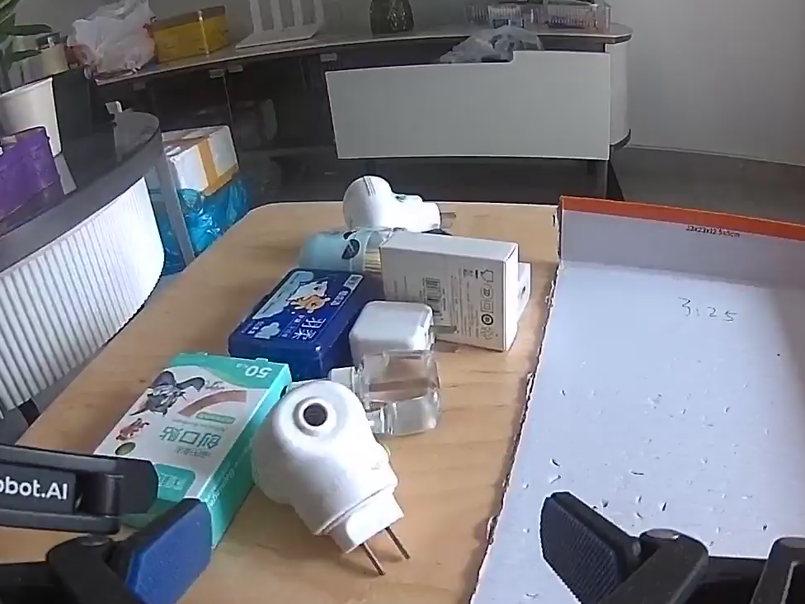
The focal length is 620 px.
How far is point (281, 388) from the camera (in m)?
0.292
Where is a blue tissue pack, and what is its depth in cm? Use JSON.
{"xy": [304, 320], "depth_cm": 32.2}
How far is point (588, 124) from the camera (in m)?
1.088
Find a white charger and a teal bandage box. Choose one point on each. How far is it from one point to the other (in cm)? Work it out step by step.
White charger: pixel (318, 458), depth ≈ 21.3 cm
Teal bandage box: pixel (195, 421), depth ≈ 26.6 cm
Offset in the image plane ≈ 6.1 cm
Depth offset = 26.6 − 21.3 = 5.3 cm
Distance = √(offset in the image plane² + depth offset²) = √(6.1² + 5.3²) = 8.1 cm
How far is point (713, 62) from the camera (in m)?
1.267
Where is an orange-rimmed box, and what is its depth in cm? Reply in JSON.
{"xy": [740, 384], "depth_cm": 28.0}
